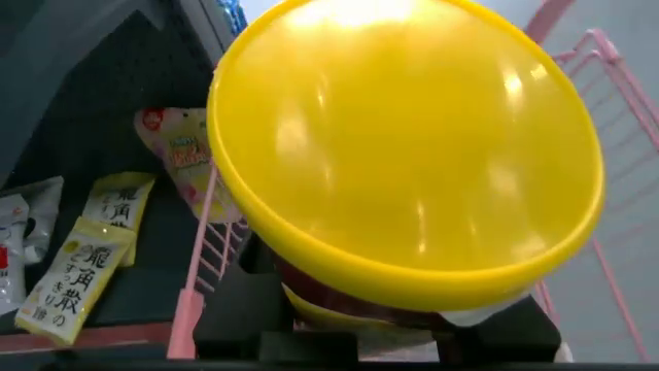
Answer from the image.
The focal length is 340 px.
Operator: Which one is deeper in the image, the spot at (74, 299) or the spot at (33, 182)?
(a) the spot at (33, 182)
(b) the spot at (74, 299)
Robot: (a)
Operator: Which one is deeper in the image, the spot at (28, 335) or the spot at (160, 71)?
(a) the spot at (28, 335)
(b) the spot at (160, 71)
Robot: (a)
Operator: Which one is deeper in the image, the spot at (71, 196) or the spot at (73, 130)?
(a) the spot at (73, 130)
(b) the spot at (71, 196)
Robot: (b)
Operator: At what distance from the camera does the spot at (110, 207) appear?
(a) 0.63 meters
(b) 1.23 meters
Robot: (a)
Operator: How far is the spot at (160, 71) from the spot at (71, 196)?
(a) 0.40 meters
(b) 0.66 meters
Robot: (a)
